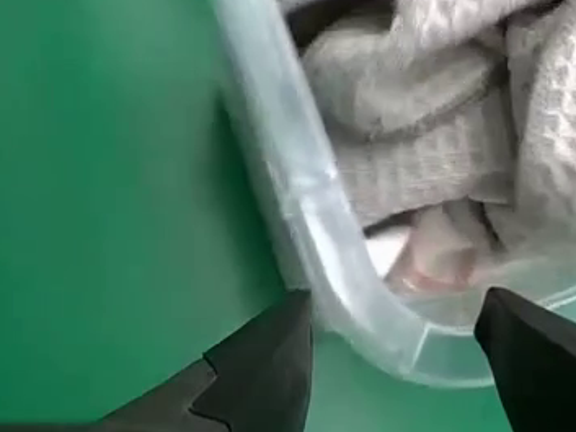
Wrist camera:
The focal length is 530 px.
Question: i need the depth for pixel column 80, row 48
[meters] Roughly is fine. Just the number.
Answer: 0.23

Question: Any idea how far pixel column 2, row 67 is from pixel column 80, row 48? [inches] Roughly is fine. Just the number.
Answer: 1

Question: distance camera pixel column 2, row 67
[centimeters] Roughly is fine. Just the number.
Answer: 22

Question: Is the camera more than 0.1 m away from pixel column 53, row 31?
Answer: yes

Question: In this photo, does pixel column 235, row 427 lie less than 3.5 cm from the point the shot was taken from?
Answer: no

